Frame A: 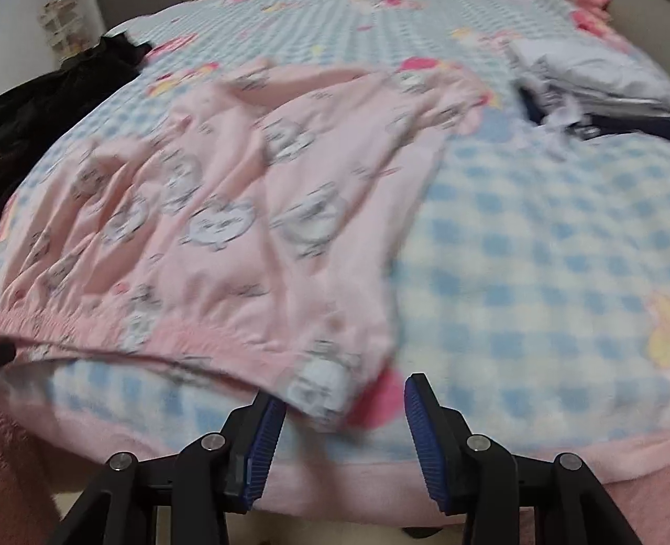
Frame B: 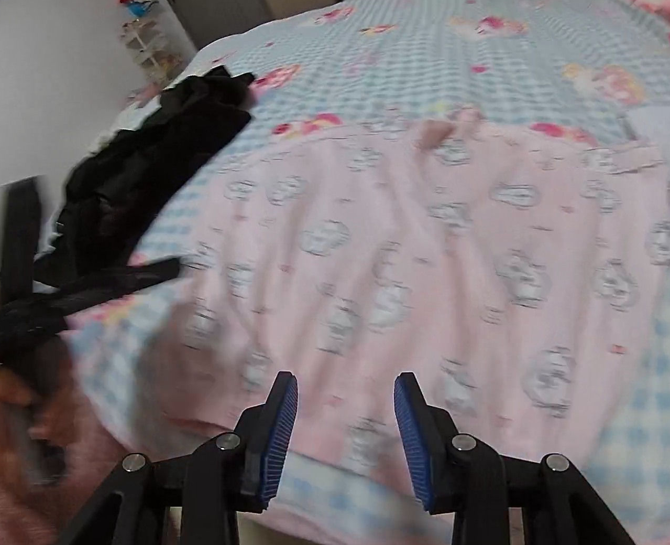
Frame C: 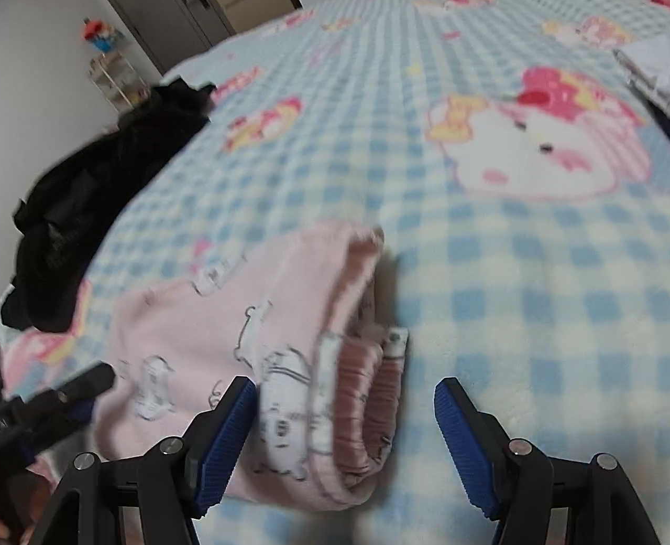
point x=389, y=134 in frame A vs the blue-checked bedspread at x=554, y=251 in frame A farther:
Point x=389, y=134 in frame A
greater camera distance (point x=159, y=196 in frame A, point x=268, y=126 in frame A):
Point x=268, y=126 in frame A
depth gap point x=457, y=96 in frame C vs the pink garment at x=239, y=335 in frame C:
11.4 centimetres
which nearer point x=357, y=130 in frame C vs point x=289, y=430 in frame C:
Point x=289, y=430 in frame C
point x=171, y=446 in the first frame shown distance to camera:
12.6 centimetres
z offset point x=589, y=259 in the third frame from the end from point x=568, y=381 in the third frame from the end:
3.5 centimetres
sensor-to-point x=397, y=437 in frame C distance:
11.2 centimetres
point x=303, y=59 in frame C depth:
51.4 centimetres
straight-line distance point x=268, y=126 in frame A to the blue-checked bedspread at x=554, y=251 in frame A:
23.4 centimetres
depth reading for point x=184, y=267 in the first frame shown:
17.8 centimetres
